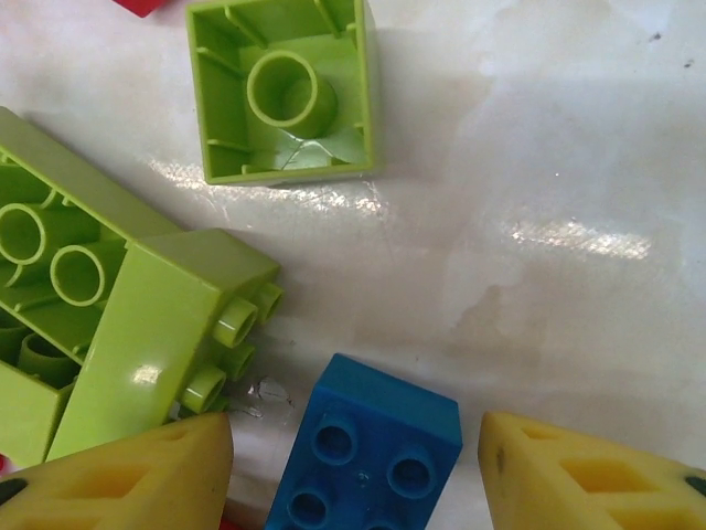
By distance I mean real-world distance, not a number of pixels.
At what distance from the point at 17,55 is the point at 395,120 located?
0.319ft

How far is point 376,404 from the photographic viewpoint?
8.7 cm

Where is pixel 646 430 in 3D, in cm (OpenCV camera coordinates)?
(6.4, 3.5, 9.4)

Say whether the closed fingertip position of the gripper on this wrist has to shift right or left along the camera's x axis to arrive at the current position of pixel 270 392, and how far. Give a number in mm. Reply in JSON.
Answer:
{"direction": "left", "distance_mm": 21}

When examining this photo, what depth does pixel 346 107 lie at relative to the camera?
9.2cm

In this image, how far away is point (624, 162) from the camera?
0.286 ft

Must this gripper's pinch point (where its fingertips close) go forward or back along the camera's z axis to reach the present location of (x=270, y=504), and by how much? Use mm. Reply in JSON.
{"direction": "forward", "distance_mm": 21}

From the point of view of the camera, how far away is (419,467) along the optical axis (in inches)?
3.39

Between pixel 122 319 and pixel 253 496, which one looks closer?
pixel 122 319

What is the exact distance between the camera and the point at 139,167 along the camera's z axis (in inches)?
4.20

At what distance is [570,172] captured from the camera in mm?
89

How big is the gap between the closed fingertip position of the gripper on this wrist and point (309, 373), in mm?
20

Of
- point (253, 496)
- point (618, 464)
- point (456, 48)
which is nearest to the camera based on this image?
point (618, 464)

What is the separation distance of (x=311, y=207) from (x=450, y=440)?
0.058 meters

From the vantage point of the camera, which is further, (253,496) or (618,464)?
(253,496)

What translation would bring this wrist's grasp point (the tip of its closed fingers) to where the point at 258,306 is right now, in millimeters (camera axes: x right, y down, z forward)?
(-21, -27, 2)

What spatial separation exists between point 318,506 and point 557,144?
0.296ft

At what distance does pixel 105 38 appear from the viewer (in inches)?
4.07

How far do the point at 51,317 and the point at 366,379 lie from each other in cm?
7.3

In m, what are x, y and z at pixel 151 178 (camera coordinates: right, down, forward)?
(-0.050, -0.023, 0.107)

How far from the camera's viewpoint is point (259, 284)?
9.5 centimetres

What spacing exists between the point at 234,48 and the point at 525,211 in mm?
70

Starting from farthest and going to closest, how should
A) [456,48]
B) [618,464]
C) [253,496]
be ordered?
1. [253,496]
2. [456,48]
3. [618,464]

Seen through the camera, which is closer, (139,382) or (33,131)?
(139,382)

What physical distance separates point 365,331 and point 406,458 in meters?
0.030

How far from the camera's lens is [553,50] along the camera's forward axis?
0.087 m

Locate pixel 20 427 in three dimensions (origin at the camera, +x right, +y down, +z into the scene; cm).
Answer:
(-7.4, 3.5, 9.6)
